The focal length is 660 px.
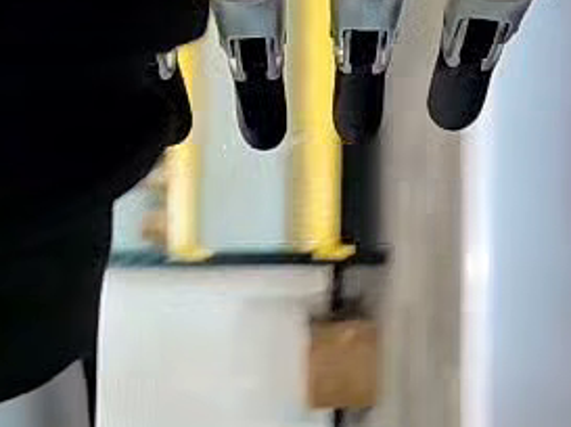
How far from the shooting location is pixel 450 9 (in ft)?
0.46

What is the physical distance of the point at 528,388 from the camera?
387 mm

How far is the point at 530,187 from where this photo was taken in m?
0.38

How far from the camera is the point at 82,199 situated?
61 millimetres

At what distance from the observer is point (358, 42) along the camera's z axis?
154 millimetres

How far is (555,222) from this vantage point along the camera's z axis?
378mm

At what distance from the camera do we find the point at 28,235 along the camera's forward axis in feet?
0.20

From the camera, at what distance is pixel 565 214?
1.240ft

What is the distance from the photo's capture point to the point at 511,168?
1.223 ft
